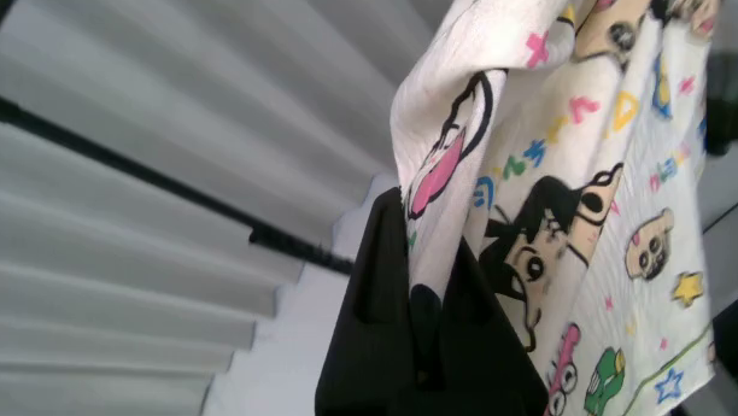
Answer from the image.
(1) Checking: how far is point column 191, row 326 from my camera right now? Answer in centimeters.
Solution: 147.1 centimeters
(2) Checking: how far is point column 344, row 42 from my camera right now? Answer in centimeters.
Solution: 119.4 centimeters
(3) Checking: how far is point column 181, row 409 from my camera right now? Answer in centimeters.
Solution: 164.9 centimeters
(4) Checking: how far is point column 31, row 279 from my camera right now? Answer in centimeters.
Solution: 108.4 centimeters
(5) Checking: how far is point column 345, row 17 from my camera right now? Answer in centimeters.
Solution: 115.6 centimeters
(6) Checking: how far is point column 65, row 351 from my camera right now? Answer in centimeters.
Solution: 125.5 centimeters
